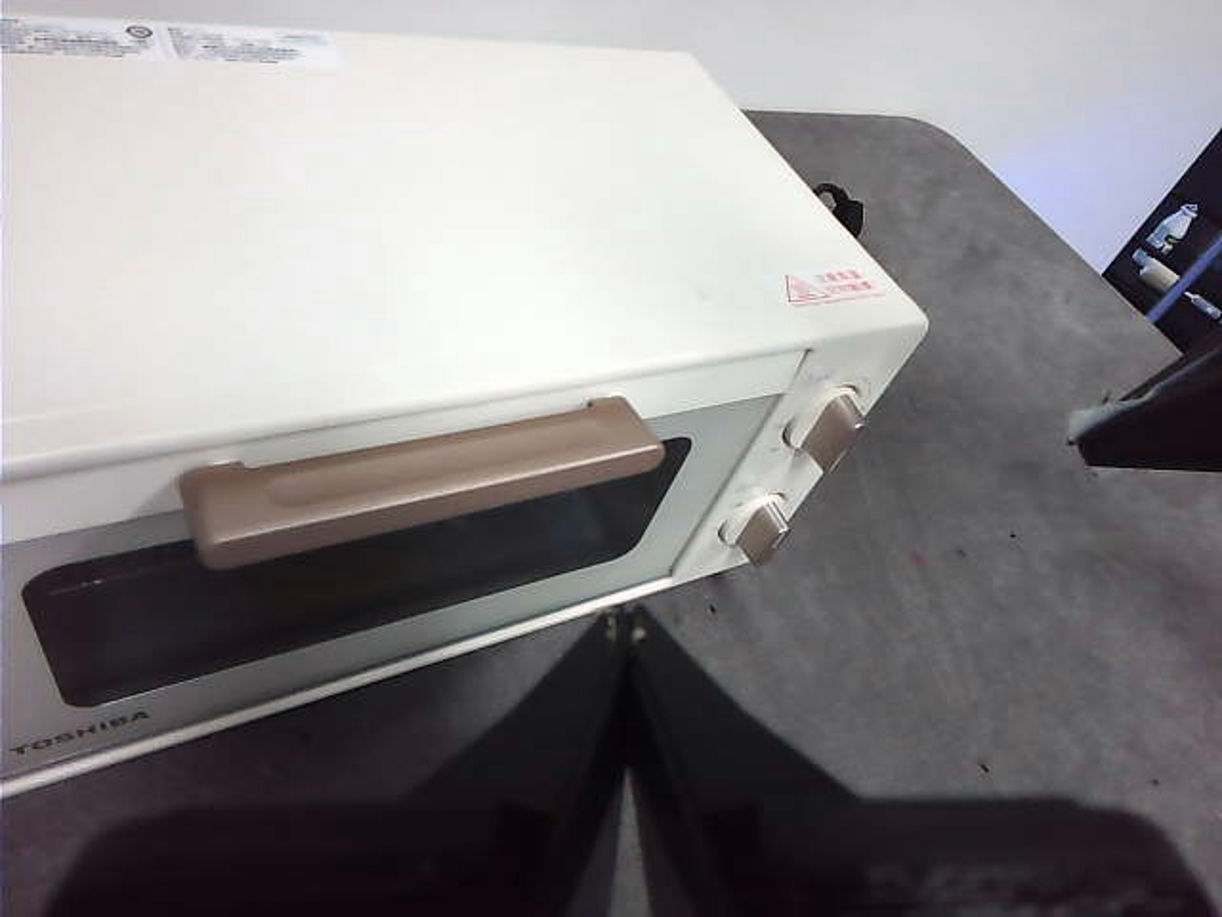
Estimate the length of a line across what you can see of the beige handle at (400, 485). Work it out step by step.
True size ≈ 13.4 cm
Edges: (189, 522), (659, 441)
Size in the image = √((659 - 189)² + (522 - 441)²) = 477 px
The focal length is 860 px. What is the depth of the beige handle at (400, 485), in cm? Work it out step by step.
Distance = focal length × true size / size in the image = 860 × 13.4 / 477 = 24.2 cm
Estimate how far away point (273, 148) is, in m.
0.31
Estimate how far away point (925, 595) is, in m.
0.53
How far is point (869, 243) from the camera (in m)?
0.80
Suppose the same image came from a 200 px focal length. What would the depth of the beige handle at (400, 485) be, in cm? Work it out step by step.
Distance = focal length × true size / size in the image = 200 × 13.4 / 477 = 5.6 cm
